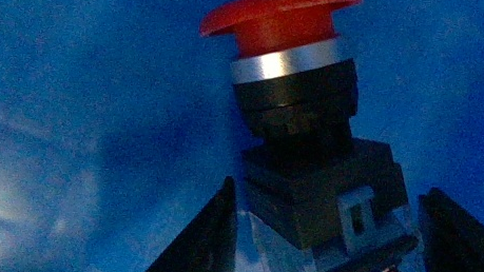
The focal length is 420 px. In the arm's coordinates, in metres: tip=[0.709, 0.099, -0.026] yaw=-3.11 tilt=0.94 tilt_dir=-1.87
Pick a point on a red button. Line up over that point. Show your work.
Red button: pixel (283, 19)
Spot straight below the gripper: (325, 201)
Offset right in the image ~ -0.019 m
Offset up in the image ~ 0.036 m
Image right, in the arm's axes = (cos(yaw), sin(yaw)) = (cos(-3.11), sin(-3.11)) = (-1.000, -0.032)
Image up, in the arm's axes = (-sin(yaw), cos(yaw)) = (0.032, -1.000)
Move = offset right * image right + offset up * image up = -0.019 * (-1.000, -0.032) + 0.036 * (0.032, -1.000) = (0.020, -0.035) m
Goal = tip + move = (0.709, 0.099) + (0.020, -0.035) = (0.729, 0.064) m
Distance to move = sqrt(0.020**2 + (-0.035)**2) = 0.040 m
Already lined up (within 0.02 m)? 0.040 >= 0.02, so no
